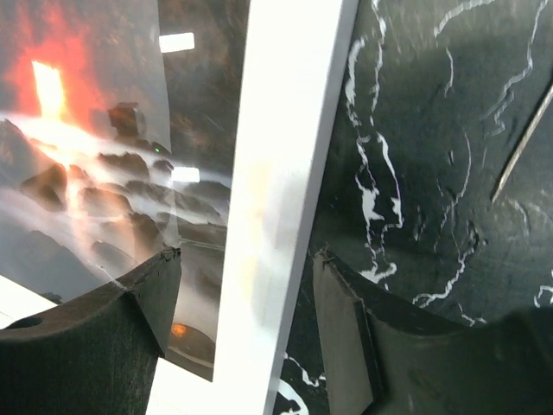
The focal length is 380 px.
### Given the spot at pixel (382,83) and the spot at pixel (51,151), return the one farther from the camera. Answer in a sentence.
For the spot at pixel (382,83) versus the spot at pixel (51,151), the deeper object is the spot at pixel (51,151).

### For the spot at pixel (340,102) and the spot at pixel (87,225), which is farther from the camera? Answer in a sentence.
Between the spot at pixel (340,102) and the spot at pixel (87,225), the one lying at greater depth is the spot at pixel (87,225).

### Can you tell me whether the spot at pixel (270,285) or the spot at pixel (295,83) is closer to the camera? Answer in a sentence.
Between the spot at pixel (270,285) and the spot at pixel (295,83), the one more in the foreground is the spot at pixel (295,83).

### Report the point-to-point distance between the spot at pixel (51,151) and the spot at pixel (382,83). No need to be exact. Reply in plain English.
Straight-line distance, the spot at pixel (51,151) to the spot at pixel (382,83): 211mm.

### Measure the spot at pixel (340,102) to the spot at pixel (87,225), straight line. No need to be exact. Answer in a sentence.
Between the spot at pixel (340,102) and the spot at pixel (87,225), the distance is 189mm.

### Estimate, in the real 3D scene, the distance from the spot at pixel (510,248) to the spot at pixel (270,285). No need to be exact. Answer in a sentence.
The direct distance between the spot at pixel (510,248) and the spot at pixel (270,285) works out to 117mm.

